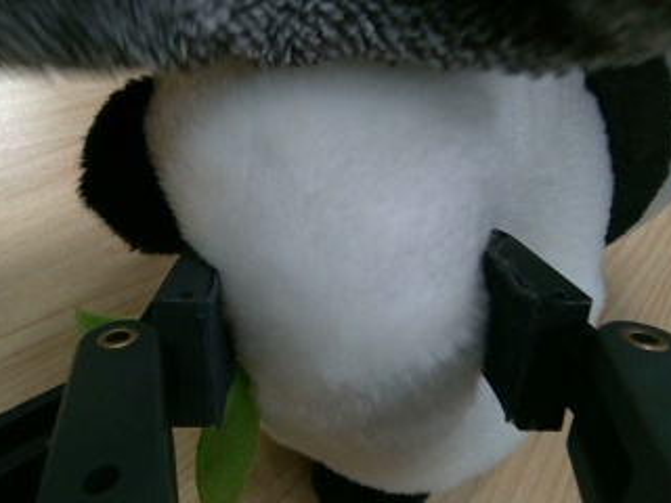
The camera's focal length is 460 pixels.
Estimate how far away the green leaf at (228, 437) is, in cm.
9.4
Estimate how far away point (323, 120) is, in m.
0.082
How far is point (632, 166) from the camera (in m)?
0.126
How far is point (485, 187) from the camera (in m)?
0.099
